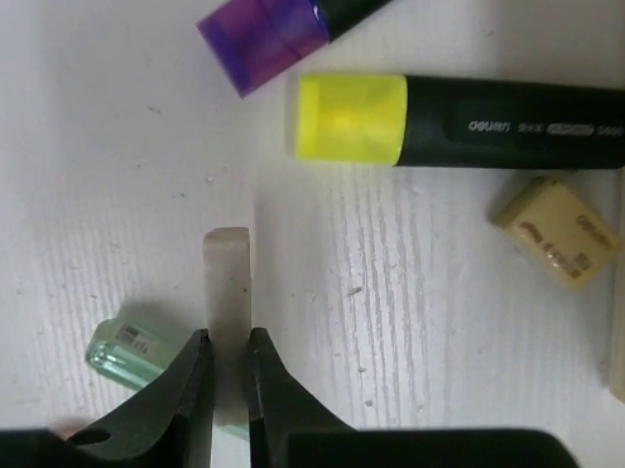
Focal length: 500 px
Please say whether the yellow highlighter at <464, 120> appears left or right of the tan eraser in the photo.
Answer:
left
On the screen, to get to the tan eraser, which vertical direction does the purple highlighter at <280, 22> need to take?
Answer:
down
camera frame: the location of the purple highlighter at <280, 22> relative to the pale flat strip at <226, 266>, as left/right, up/down, forward/back distances? Use centimeters. Use signs: + is right and up and forward.
Answer:
[1.5, 7.1, 1.1]
Using the purple highlighter at <280, 22> as the anchor, which vertical direction in the image is the yellow highlighter at <464, 120>? Answer up or down.
Answer:
down
